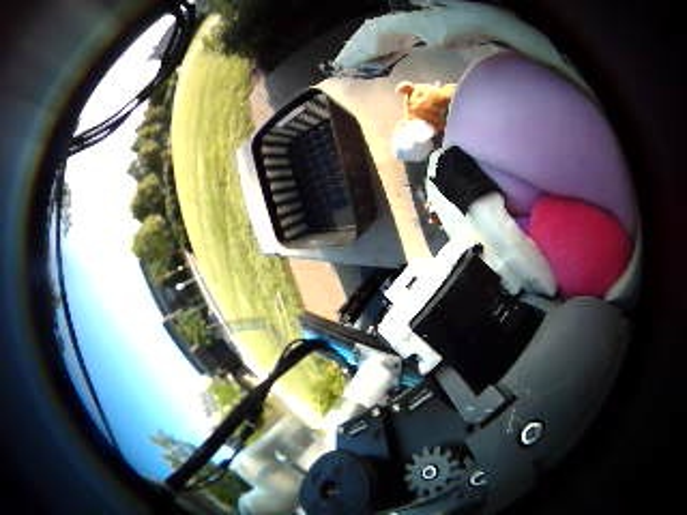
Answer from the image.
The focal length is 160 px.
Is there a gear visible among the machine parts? Yes, a toothed gear is visible near the bottom of the view.
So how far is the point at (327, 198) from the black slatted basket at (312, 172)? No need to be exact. I get 98 mm.
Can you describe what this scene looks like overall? A round fisheye view shows robot hardware in the foreground, with a dark open container, a small orange and white plush-looking item and large purple and pinkish-red shapes nearby. Beyond them is a sunlit lawn with trees and a blue sky, and the whole view is tilted sideways.
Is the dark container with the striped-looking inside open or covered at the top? It is open at the top, so you can see inside it.
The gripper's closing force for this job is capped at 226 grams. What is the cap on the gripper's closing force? The closing force is capped at 226 grams.
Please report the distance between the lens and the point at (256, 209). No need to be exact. 741 mm from the camera.
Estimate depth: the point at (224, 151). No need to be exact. It's about 1748 mm away.
